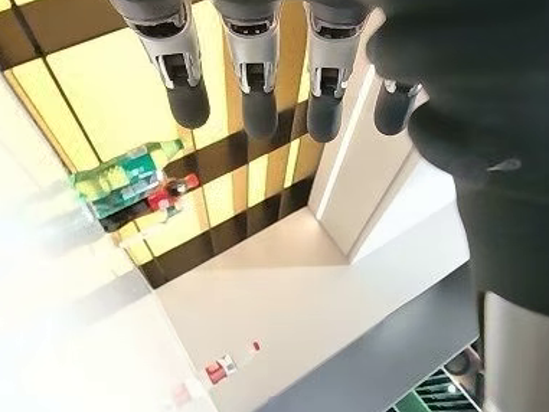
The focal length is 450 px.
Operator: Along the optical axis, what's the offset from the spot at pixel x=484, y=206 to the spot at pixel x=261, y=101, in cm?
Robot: 10.0
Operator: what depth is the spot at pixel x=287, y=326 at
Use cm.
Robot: 144.5
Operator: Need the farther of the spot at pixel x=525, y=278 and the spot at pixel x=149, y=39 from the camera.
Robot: spot at pixel x=149, y=39
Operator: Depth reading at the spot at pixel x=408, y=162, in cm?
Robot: 111.1
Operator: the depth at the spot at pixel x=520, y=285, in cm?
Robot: 8.3
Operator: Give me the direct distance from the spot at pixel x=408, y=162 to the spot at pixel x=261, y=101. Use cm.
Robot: 99.2
